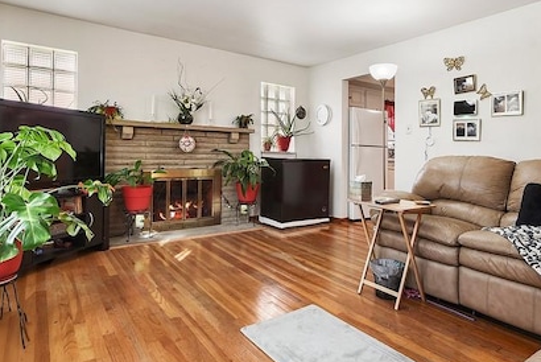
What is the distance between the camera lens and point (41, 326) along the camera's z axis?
7.28 feet

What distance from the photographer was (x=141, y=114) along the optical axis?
4419 millimetres

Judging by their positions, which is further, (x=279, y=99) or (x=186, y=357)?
(x=279, y=99)

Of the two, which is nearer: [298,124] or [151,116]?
[151,116]

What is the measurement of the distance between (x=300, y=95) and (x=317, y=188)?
1738 mm

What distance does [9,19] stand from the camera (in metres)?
3.61

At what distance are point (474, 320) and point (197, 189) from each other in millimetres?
3656

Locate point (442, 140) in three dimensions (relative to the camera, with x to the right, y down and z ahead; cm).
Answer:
(202, -48, 381)

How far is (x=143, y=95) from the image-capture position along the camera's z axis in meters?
4.40

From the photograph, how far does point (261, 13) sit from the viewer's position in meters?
3.49

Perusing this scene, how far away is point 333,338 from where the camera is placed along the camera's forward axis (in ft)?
6.65

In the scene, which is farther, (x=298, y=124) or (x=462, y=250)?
(x=298, y=124)

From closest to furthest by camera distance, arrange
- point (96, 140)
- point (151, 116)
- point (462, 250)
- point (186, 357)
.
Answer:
point (186, 357)
point (462, 250)
point (96, 140)
point (151, 116)

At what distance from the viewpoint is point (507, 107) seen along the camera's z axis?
3208 millimetres

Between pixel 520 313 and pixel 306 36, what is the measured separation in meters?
3.54

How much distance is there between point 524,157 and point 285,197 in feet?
9.31

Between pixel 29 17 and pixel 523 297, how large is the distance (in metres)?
5.07

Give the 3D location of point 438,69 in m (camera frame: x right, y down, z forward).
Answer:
(2.00, -1.33, 3.81)

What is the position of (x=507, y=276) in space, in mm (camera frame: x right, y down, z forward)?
(1463, 581, 2061)

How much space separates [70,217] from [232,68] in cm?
351

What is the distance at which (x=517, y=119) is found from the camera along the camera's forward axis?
3.16 metres

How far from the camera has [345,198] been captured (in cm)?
534

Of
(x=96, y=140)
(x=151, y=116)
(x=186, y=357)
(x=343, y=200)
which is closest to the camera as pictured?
(x=186, y=357)
